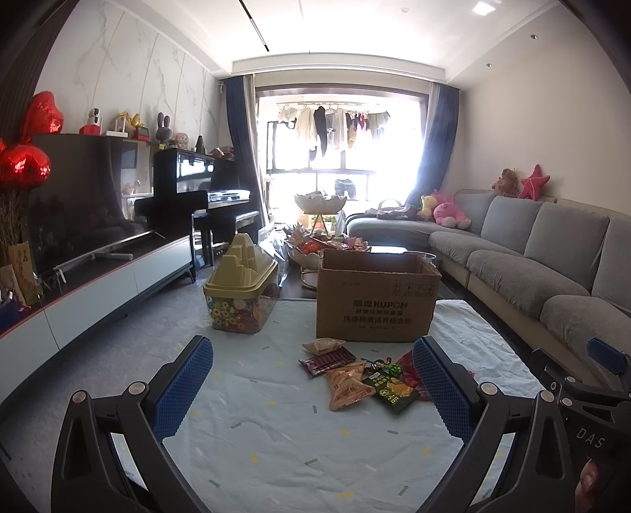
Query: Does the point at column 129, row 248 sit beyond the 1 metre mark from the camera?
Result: yes
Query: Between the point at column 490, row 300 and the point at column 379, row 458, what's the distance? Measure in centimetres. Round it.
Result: 126
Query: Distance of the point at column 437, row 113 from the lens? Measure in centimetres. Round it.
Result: 232
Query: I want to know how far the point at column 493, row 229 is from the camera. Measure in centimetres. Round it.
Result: 170
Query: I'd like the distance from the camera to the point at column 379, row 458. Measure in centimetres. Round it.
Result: 22
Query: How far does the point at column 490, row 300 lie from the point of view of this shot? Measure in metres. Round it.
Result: 1.09
